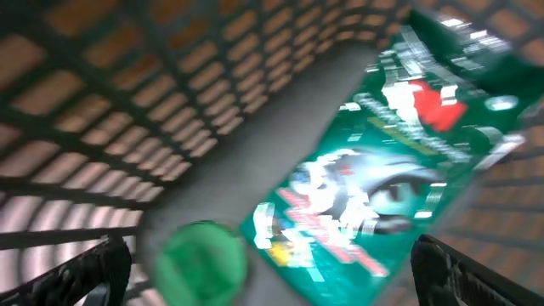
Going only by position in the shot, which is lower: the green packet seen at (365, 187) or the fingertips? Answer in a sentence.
In the shot, the fingertips appear lower than the green packet seen at (365, 187).
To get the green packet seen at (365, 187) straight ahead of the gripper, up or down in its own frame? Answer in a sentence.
In the gripper frame, pointing straight at the green packet seen at (365, 187) requires the gripper to move down.
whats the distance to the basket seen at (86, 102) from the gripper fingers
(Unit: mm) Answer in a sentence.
The gap between the jaw tips and the basket seen at (86, 102) is about 123 mm.
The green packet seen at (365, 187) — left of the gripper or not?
no
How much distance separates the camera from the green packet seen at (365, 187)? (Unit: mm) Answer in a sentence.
From where the picture was taken, the green packet seen at (365, 187) is about 255 mm away.
